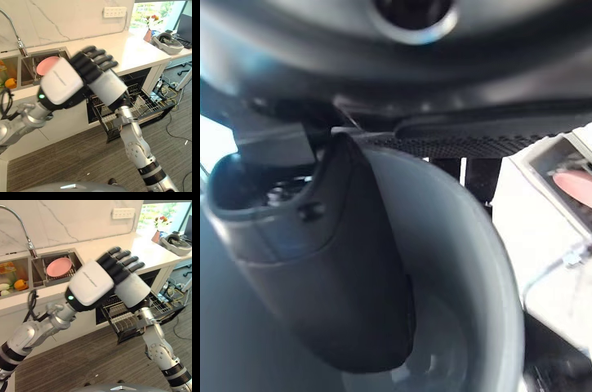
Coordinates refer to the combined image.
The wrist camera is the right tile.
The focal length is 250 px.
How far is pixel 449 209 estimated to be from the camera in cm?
6.6

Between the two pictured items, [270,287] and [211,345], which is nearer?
[270,287]

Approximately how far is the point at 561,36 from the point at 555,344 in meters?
0.129

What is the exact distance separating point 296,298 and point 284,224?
0.020 metres

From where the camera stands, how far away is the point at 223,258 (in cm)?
8.4

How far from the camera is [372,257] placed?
0.062 metres

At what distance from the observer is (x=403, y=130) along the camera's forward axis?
0.058 m

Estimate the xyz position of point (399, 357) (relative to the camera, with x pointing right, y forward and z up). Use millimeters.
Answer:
(1, 84, -56)

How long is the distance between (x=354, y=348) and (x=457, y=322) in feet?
0.148

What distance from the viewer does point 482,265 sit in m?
0.058

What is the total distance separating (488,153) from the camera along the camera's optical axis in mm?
80

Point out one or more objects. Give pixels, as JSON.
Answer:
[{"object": "cup", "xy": [483, 270]}]

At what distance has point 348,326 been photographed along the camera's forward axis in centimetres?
6.6

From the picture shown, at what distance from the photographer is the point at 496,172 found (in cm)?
10.7

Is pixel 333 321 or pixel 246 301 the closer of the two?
pixel 333 321

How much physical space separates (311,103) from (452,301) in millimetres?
83

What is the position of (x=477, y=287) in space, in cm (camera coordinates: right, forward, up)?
(2.2, 6.5, -2.5)

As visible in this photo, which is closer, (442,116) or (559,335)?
(442,116)
